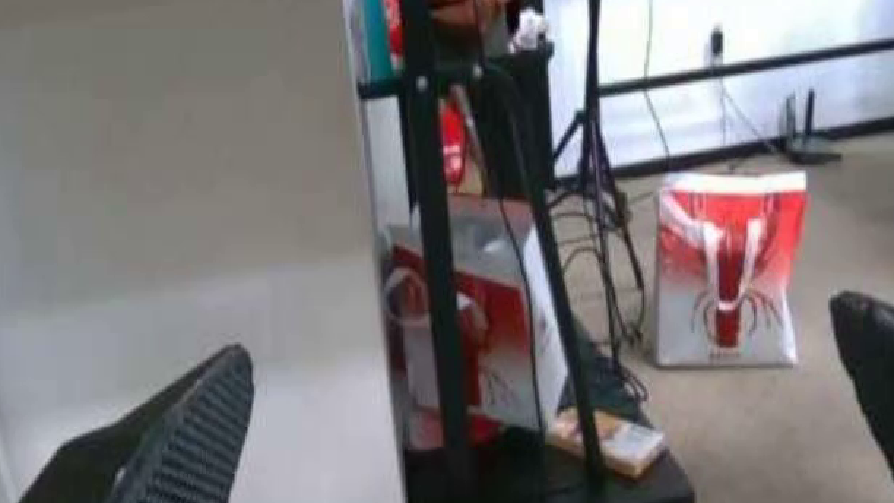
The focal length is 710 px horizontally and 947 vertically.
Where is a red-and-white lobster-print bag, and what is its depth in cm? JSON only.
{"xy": [728, 228], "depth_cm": 143.6}
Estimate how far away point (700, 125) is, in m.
3.05
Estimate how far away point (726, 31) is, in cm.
302.0
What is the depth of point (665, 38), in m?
3.00
